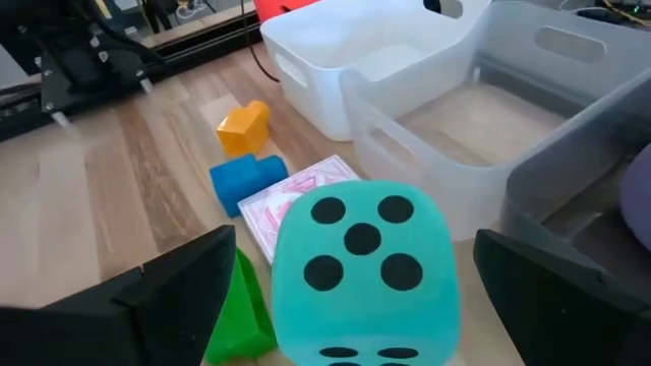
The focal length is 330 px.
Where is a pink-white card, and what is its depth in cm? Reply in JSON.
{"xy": [265, 206], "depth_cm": 25.1}
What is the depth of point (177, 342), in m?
0.07
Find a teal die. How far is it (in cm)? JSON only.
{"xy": [364, 291], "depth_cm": 13.2}
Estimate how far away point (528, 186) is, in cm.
18.5
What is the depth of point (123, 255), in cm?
25.9
